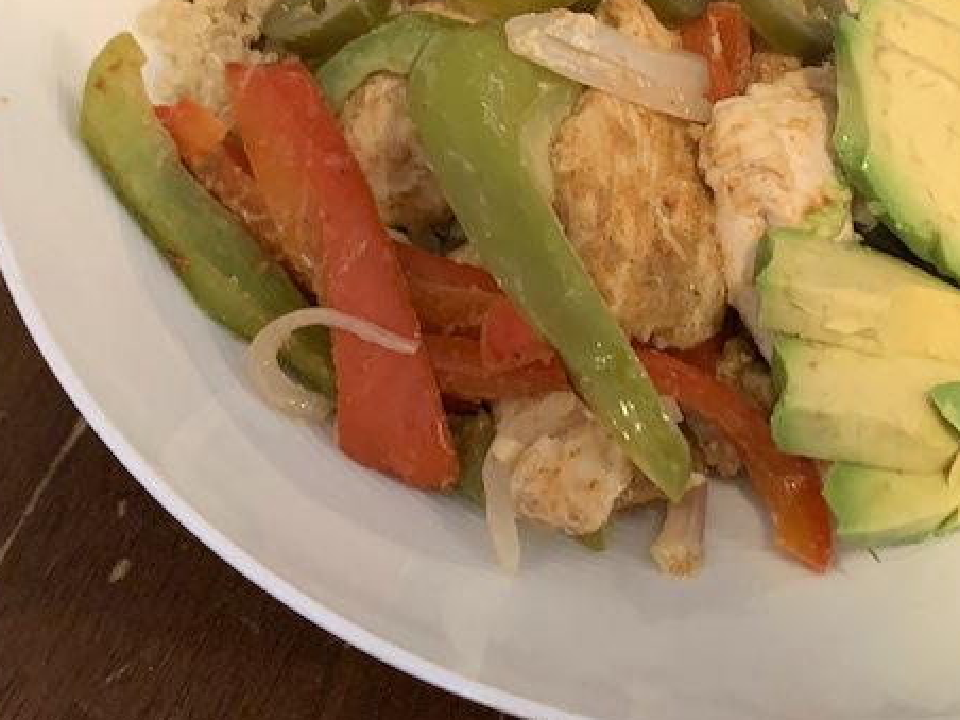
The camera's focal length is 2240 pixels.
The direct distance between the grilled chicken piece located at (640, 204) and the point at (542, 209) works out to 0.021m.
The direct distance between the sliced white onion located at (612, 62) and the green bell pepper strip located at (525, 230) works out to 0.041m.
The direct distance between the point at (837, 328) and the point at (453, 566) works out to 0.070m.
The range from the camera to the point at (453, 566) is 0.348m.
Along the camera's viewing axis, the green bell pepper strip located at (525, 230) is 0.361m out.
